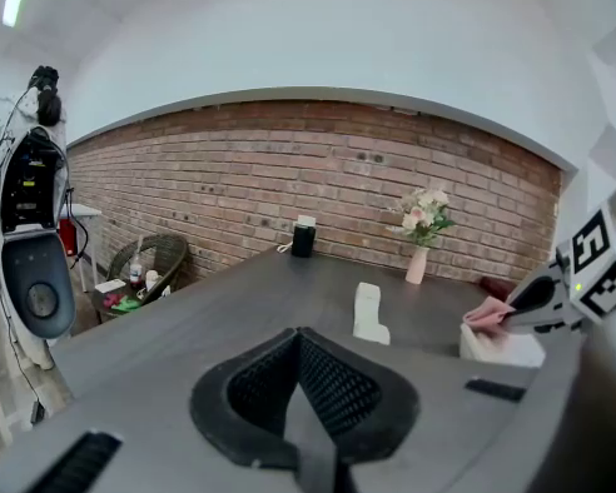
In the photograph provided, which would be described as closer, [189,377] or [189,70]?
[189,377]

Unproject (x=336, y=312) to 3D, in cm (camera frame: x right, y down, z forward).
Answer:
(5.8, 13.5, 37.6)

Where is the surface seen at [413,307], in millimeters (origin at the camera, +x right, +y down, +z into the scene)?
(266, 155, 437)

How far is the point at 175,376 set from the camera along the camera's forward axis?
0.159 meters

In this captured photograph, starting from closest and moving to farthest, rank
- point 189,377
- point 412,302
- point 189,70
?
point 189,377 → point 412,302 → point 189,70

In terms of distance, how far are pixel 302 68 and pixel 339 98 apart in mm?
198

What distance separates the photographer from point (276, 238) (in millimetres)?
861

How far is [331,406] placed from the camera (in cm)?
7.4

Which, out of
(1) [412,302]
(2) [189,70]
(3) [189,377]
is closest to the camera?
(3) [189,377]

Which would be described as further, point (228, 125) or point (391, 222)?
point (228, 125)

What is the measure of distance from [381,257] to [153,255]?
1.263 meters

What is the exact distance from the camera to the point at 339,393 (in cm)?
7.2

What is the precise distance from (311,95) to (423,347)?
90.4cm

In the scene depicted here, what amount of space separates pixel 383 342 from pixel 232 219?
2.814ft

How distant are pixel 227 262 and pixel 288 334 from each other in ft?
3.072

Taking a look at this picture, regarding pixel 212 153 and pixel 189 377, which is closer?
pixel 189 377

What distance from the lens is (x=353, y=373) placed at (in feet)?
0.221

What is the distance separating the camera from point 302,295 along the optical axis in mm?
419

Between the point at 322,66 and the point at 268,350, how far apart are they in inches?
35.11

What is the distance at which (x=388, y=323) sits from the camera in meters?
0.355

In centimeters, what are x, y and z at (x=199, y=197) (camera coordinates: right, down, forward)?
(-59.2, -26.7, 91.4)

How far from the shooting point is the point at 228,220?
899 mm

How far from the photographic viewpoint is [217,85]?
0.648 m
